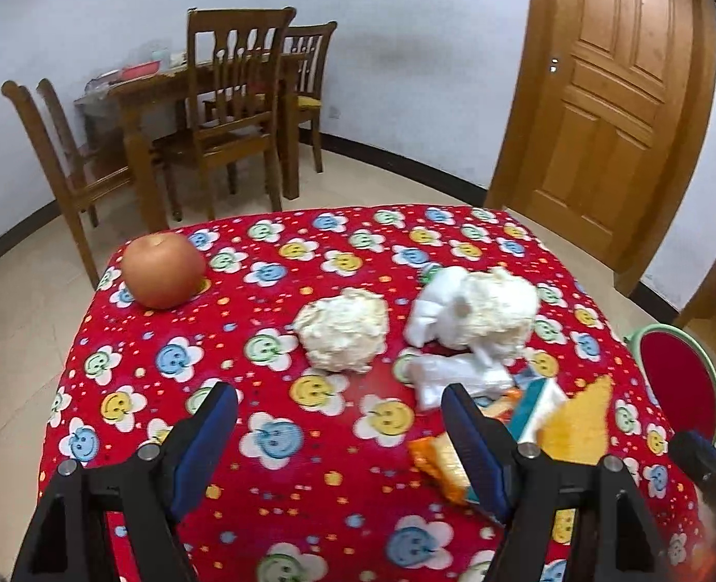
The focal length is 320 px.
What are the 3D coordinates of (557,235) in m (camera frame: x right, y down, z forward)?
(1.170, -0.331, 1.587)

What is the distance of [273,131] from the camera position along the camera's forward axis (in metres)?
1.128

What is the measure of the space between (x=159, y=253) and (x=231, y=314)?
82mm

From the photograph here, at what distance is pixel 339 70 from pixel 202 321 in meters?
2.046

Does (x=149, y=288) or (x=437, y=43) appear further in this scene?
(x=437, y=43)

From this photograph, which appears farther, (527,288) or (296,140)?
(296,140)

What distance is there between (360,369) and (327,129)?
2184mm

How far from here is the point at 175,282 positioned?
23.4 centimetres

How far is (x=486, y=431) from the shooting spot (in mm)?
83

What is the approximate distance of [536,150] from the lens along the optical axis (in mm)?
1449

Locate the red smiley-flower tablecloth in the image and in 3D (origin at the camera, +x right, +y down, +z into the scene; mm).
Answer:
[295, 478], at (-36, 110, 162)

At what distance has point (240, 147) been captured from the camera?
1.041 m

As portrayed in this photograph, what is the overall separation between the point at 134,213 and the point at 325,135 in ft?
4.481

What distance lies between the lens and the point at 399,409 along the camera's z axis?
202mm

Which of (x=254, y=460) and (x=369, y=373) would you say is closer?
(x=254, y=460)

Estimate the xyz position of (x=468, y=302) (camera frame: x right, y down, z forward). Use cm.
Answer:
(6.6, 0.6, 18.3)

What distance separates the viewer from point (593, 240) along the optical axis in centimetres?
145.3

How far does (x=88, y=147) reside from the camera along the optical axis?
1.193 m
